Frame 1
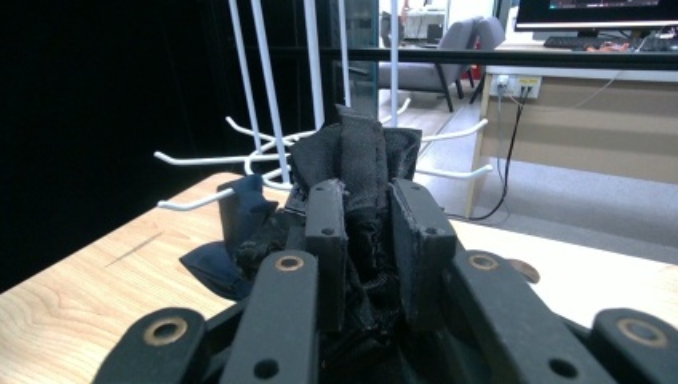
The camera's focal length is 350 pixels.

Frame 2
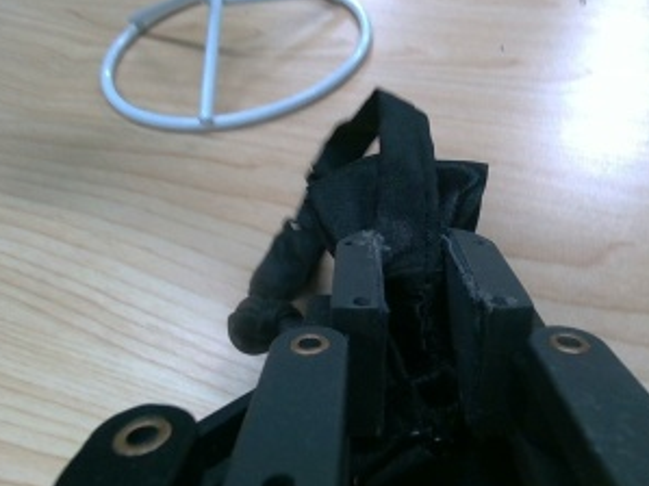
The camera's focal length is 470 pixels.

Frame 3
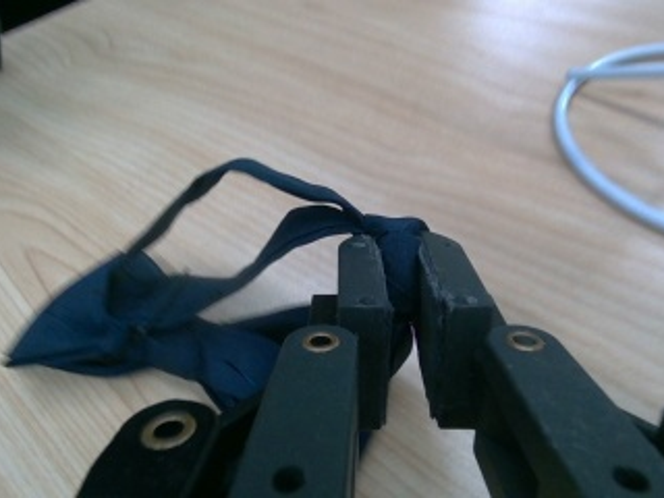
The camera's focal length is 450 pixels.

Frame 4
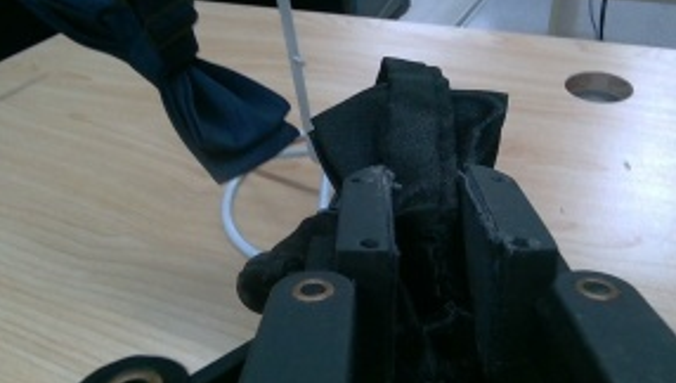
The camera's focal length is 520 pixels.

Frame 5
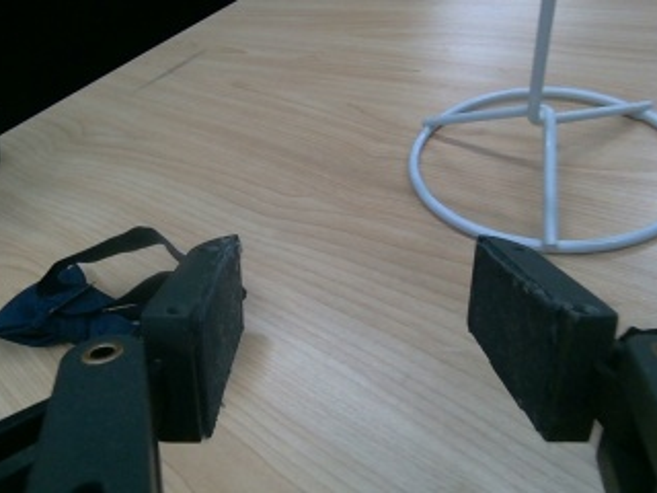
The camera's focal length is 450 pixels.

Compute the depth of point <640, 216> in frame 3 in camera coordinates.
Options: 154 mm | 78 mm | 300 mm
154 mm
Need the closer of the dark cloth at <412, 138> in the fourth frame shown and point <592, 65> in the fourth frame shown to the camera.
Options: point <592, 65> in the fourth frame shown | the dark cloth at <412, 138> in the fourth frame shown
the dark cloth at <412, 138> in the fourth frame shown
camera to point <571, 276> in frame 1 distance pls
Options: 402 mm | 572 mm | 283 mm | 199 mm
402 mm
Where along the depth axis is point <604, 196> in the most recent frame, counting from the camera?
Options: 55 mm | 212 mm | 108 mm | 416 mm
212 mm
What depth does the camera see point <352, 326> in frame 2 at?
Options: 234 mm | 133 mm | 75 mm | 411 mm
75 mm
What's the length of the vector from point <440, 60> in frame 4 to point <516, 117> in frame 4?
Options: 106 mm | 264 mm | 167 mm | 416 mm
106 mm
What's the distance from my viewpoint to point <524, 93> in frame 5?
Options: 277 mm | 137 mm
277 mm
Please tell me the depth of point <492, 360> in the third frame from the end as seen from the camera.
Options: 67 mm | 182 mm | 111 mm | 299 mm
67 mm
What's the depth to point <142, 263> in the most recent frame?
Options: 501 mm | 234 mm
234 mm
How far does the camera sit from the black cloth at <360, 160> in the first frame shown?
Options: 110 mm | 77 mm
110 mm
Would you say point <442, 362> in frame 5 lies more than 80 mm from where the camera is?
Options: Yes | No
Yes
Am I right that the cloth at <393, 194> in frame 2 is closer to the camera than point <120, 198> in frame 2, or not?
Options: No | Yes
Yes
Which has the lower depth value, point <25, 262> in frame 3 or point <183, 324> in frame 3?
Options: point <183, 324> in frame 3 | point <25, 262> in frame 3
point <183, 324> in frame 3
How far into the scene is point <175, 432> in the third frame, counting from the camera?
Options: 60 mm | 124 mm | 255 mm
60 mm
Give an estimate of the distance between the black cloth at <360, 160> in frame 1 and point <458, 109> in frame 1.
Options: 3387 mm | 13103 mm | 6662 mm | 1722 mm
3387 mm
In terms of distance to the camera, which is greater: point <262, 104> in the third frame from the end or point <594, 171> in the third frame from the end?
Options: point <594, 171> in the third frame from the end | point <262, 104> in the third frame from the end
point <262, 104> in the third frame from the end
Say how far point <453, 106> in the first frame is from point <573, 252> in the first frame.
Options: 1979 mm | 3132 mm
3132 mm
